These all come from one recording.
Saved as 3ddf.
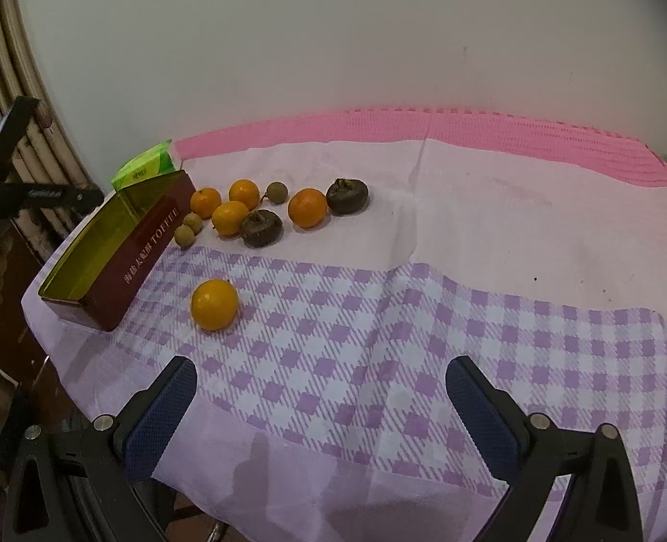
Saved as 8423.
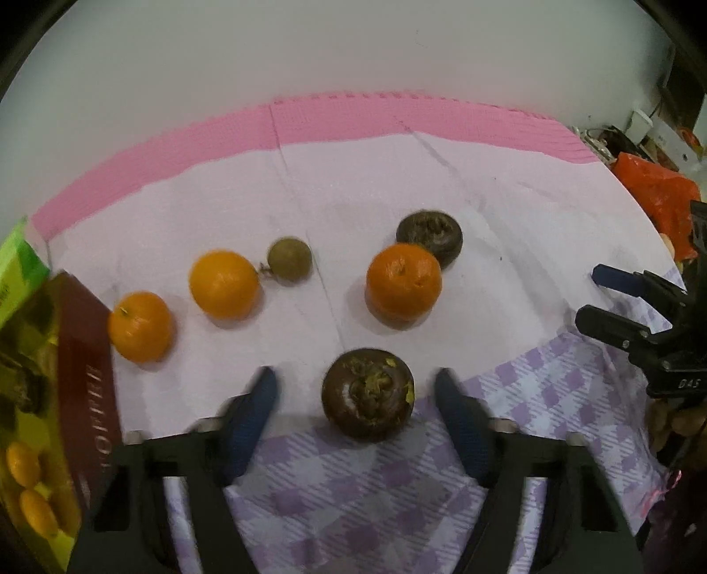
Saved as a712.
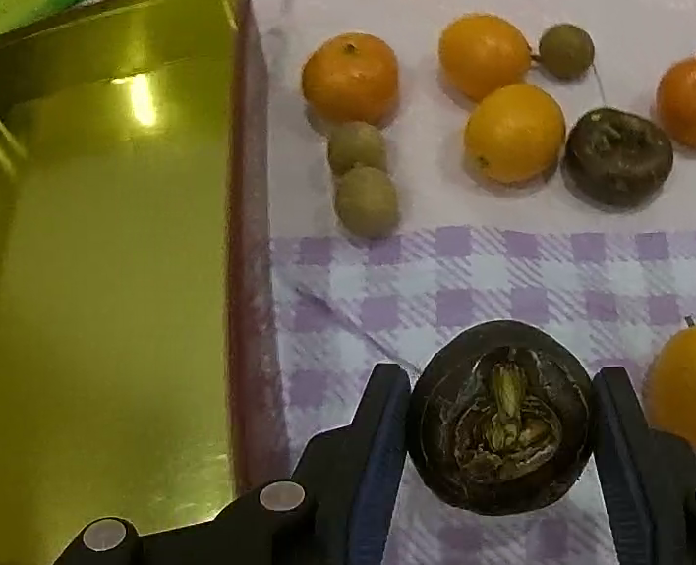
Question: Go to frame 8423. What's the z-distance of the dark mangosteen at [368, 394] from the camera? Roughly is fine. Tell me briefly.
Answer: 10 centimeters or so.

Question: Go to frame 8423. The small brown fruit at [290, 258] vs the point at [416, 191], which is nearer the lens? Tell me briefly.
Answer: Should be the small brown fruit at [290, 258].

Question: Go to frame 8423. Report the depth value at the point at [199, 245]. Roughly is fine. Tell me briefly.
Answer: That's 17 centimeters.

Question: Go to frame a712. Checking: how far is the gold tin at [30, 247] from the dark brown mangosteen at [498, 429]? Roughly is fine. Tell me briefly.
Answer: It comes to 22 centimeters.

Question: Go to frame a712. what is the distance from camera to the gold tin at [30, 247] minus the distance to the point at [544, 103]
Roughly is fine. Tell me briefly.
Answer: About 4 centimeters further away.

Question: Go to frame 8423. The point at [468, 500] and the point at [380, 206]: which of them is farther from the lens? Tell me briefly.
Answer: The point at [380, 206] is more distant.

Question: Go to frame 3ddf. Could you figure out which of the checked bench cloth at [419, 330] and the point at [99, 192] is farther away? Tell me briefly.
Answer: The point at [99, 192] is further away.

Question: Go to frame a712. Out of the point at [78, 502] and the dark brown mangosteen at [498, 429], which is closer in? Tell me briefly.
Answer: The dark brown mangosteen at [498, 429] is in front.

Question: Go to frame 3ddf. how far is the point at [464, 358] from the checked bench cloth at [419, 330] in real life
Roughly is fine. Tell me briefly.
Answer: Somewhere around 8 centimeters.

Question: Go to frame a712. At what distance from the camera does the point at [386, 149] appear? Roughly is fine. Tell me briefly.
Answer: It's roughly 24 centimeters from the lens.

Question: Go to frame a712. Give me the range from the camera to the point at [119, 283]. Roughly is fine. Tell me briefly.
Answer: The point at [119, 283] sits about 23 centimeters away.

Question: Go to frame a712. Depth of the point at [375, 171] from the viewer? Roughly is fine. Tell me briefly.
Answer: 21 centimeters.

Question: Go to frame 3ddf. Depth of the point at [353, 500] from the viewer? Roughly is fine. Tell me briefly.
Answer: About 12 centimeters.

